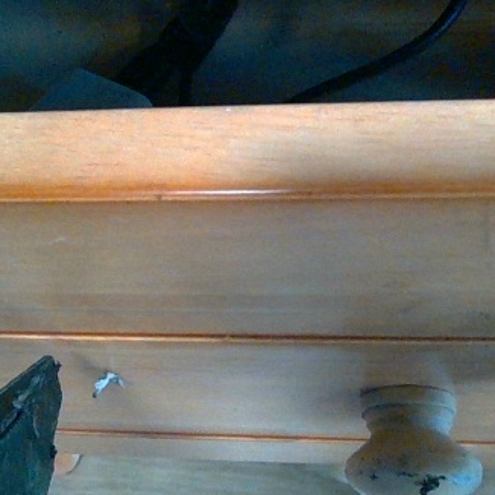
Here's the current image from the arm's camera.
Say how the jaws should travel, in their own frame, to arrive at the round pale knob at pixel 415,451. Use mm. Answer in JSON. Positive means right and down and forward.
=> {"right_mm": 20, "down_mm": 11, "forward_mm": -7}
